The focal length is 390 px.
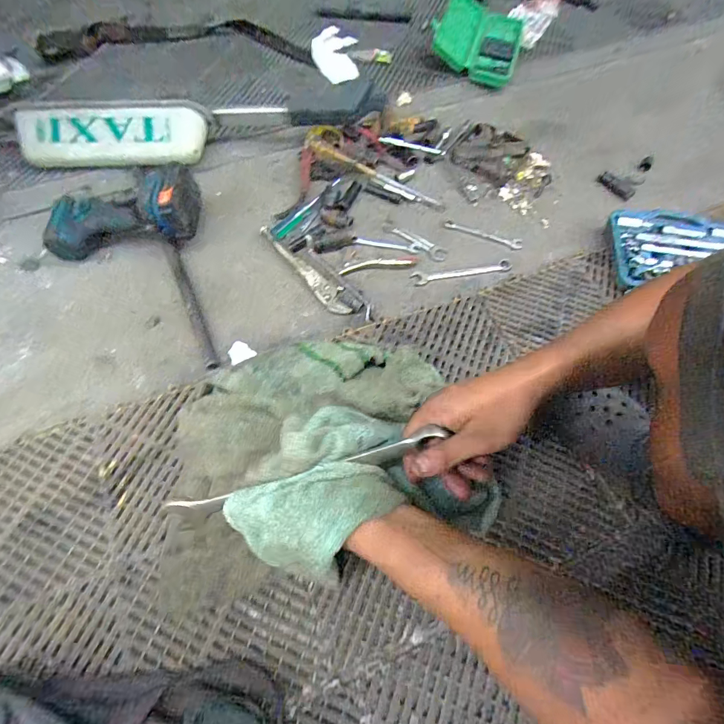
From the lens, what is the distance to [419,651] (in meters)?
0.441

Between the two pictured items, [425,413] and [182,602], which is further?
[182,602]

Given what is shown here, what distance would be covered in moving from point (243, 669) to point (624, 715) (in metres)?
0.373

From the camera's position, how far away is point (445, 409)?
317mm

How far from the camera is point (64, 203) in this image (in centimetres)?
64.4

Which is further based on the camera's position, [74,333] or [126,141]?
[126,141]

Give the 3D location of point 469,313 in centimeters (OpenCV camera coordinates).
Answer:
(17.7, -7.9, 64.3)

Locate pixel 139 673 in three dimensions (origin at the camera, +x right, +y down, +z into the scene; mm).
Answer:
(-235, 330, 413)

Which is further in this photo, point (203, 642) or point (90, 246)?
point (90, 246)

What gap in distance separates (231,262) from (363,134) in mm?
407

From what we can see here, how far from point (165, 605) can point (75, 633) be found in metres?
0.097

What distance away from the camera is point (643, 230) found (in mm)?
677

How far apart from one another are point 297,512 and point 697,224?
0.827 m

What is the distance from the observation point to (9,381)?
568 mm

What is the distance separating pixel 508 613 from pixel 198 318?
56.8 cm

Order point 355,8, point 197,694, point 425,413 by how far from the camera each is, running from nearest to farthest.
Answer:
point 425,413 → point 197,694 → point 355,8

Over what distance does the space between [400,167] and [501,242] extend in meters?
0.253

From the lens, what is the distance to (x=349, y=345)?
54.3 cm

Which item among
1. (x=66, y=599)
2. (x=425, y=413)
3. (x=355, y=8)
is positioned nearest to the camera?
(x=425, y=413)

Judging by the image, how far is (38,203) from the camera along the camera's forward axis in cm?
72.1

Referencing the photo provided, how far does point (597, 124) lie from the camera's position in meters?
0.854

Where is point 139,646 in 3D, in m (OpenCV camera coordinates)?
(-0.244, 0.312, 0.426)

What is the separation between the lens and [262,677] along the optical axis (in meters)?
0.423
